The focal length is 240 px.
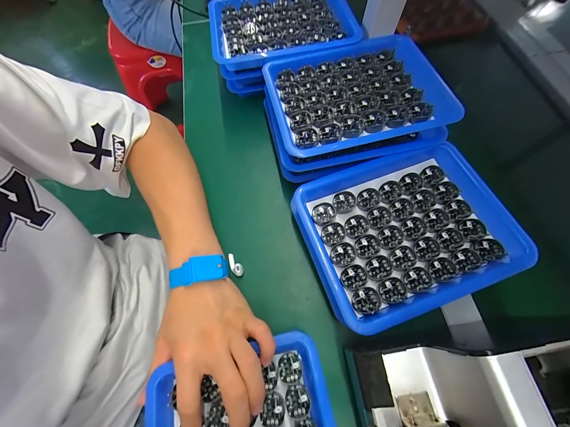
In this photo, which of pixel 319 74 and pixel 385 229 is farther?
pixel 319 74

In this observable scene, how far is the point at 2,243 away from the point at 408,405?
0.376 meters

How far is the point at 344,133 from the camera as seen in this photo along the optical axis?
0.987 ft

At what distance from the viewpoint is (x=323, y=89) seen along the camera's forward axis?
1.076 ft

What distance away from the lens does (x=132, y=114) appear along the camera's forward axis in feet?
0.998

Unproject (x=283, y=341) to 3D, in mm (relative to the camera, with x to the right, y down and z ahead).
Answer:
(-2, 137, 259)

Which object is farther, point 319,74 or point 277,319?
point 319,74

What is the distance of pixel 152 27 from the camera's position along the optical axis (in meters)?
0.809

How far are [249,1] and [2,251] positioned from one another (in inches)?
18.31

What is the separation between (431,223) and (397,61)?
0.737ft

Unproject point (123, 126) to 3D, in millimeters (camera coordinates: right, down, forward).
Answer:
(-197, -106, 297)

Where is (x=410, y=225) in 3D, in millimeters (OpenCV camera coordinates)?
(145, 14, 281)

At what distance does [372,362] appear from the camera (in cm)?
19.7

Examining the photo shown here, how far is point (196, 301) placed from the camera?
0.252 meters

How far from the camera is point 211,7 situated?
1.286 feet

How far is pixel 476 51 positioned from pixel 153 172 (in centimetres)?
69.4

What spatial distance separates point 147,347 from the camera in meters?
0.345

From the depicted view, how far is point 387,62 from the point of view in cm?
33.8

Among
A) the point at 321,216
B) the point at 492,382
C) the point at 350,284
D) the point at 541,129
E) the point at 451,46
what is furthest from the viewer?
the point at 541,129

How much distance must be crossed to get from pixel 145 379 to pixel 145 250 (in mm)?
193

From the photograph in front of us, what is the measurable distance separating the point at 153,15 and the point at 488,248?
1.055 m

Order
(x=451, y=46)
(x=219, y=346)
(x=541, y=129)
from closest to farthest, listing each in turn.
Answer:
(x=219, y=346)
(x=451, y=46)
(x=541, y=129)

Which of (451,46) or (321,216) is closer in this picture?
(321,216)
